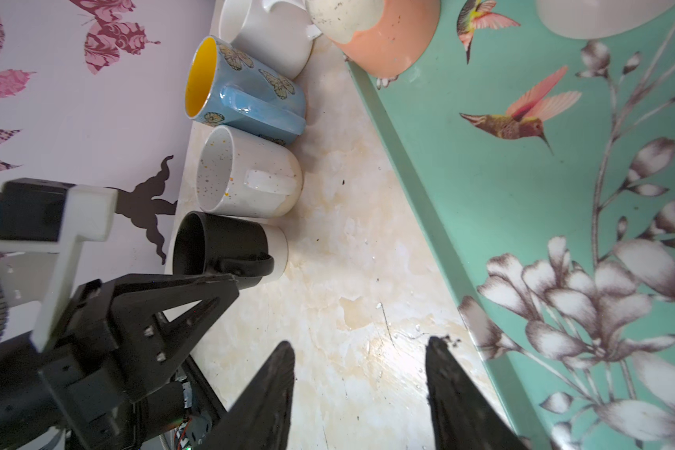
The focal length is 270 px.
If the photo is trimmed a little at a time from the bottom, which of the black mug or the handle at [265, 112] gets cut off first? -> the black mug
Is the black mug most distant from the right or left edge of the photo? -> right
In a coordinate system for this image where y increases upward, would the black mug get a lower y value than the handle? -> yes
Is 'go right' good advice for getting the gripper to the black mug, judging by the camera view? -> no
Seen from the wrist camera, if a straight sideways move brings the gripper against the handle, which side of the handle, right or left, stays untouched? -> left
